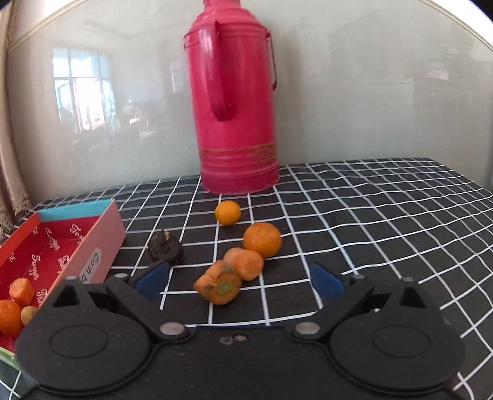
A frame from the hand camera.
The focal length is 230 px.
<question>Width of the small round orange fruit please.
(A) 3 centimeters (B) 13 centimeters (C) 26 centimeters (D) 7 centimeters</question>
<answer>A</answer>
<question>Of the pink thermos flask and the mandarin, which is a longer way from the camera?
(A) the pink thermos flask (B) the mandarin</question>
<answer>A</answer>
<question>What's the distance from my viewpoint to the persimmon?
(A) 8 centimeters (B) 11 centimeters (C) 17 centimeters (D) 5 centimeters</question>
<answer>C</answer>
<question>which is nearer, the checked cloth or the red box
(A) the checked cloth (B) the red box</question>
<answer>B</answer>
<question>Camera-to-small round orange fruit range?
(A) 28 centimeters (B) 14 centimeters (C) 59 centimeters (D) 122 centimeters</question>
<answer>A</answer>
